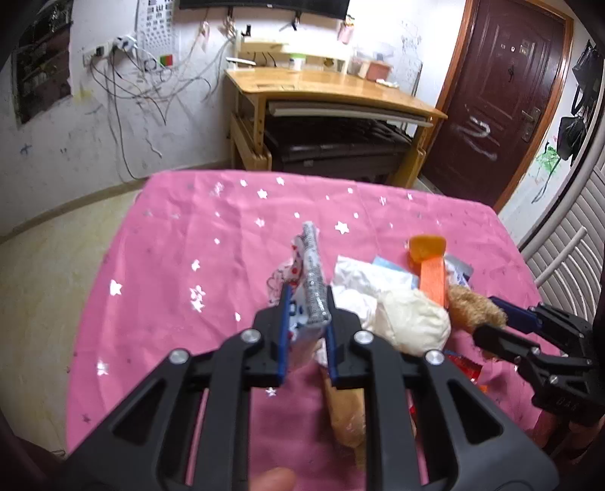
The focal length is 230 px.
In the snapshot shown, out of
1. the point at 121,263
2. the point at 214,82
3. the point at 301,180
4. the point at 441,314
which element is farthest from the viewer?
the point at 214,82

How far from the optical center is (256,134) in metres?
0.850

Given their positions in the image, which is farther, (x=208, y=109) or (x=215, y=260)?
(x=208, y=109)

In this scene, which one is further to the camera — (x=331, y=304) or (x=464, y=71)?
(x=464, y=71)

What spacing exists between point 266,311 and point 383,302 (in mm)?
83

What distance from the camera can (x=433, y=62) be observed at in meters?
1.308

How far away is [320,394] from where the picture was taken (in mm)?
134

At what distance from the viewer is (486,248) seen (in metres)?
0.268

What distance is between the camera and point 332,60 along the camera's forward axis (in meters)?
1.214

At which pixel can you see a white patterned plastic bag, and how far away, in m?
(311, 272), 0.107 m

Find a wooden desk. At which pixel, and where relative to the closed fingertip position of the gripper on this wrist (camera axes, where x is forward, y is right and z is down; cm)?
(329, 90), offset (63.8, 8.9, -60.7)

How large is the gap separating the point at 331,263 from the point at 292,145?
0.850 meters

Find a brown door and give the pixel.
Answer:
(503, 101)

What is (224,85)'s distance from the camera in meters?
1.081

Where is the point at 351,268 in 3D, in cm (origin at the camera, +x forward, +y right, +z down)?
(18.4, 3.7, 2.4)

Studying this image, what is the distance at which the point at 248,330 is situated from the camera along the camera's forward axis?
3.10 inches

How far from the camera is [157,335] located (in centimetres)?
13.8

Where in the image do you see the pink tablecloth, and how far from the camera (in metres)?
(188, 246), 0.199 metres

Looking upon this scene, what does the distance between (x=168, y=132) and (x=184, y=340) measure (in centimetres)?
144.7

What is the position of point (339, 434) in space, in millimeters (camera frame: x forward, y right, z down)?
(89, 17, 103)

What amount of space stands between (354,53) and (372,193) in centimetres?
149.7

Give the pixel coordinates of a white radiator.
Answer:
(567, 257)
